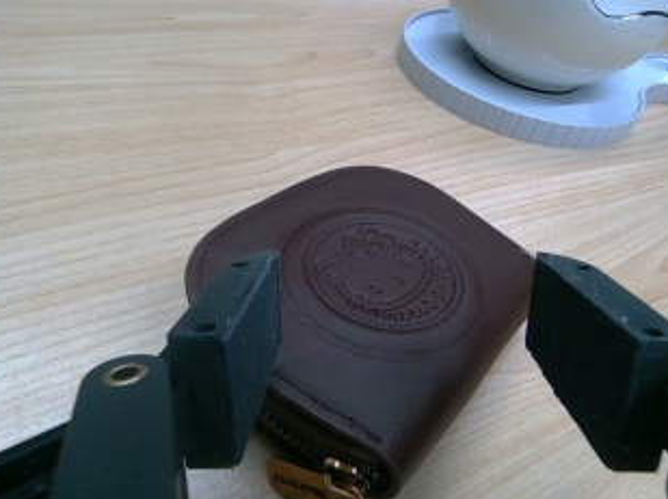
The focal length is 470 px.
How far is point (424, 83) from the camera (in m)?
0.287
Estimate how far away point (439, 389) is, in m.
0.119
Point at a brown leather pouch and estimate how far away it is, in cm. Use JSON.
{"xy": [407, 279], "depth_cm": 14.2}
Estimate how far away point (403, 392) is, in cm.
11.5
